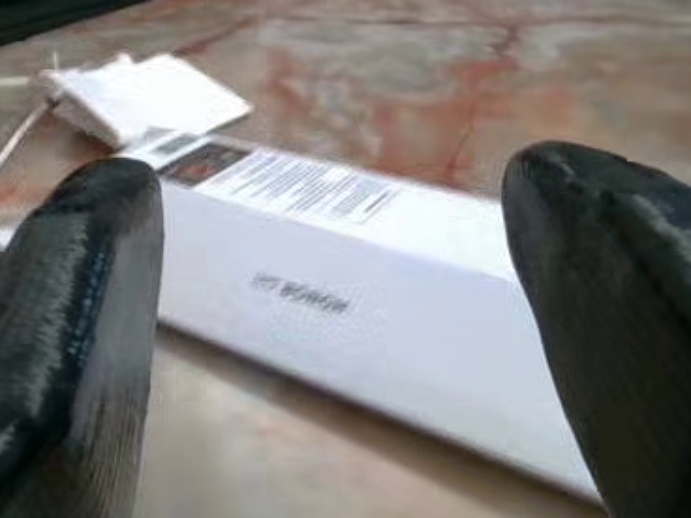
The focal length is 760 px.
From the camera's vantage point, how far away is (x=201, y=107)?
0.465 m

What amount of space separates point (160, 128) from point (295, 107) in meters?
0.098

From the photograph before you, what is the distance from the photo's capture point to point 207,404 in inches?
10.57

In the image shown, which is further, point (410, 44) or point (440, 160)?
point (410, 44)

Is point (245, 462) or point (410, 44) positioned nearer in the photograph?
point (245, 462)

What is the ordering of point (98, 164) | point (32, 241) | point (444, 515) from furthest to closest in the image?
point (444, 515)
point (98, 164)
point (32, 241)

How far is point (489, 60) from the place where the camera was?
57.1cm

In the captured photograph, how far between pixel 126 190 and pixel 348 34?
572 millimetres

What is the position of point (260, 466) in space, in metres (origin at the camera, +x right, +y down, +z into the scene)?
(-0.028, 0.067, 0.247)

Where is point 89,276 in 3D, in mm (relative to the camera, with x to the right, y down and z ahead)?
(-22, 2, 64)

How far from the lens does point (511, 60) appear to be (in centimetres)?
57.1

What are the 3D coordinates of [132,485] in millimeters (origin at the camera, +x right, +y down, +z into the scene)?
(-22, 23, 76)

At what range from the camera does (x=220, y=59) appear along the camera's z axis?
0.575m

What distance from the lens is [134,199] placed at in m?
0.081

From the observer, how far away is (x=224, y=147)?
0.369 m

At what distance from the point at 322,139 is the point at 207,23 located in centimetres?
26.9

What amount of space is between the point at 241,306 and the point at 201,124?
0.201 m

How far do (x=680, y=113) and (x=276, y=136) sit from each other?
25.0cm

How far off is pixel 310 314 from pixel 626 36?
467mm

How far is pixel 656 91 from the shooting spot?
52.6cm

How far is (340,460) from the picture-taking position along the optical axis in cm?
24.9

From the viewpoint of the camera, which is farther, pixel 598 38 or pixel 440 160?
pixel 598 38

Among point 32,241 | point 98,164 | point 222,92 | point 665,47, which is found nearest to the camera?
point 32,241
